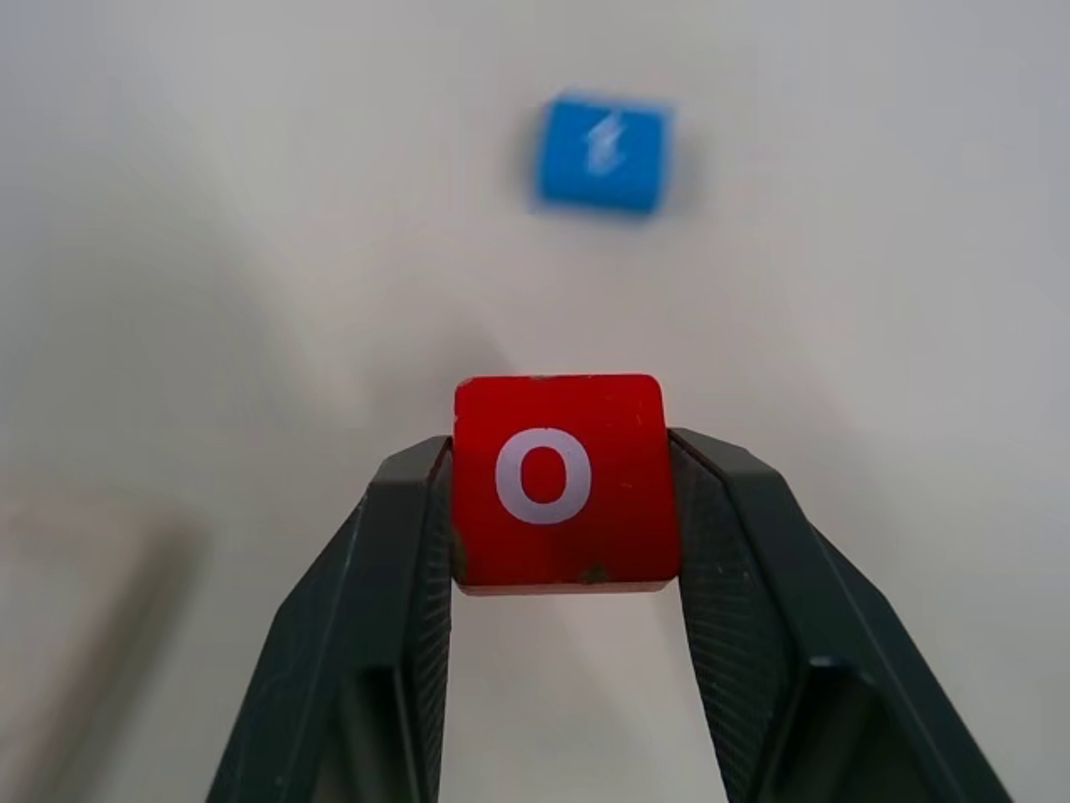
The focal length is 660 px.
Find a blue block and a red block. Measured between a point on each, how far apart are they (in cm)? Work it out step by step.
Blue block: at (604, 151), depth ≈ 16.6 cm
Red block: at (562, 472), depth ≈ 9.5 cm
Gap across the image ≈ 7.5 cm
Depth gap = 16.6 − 9.5 = 7.1 cm
Total distance = √(gap across the image² + depth gap²) = √(7.5² + 7.1²) = 10.3 cm
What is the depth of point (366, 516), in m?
0.072
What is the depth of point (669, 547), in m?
0.091
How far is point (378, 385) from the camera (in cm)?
15.1
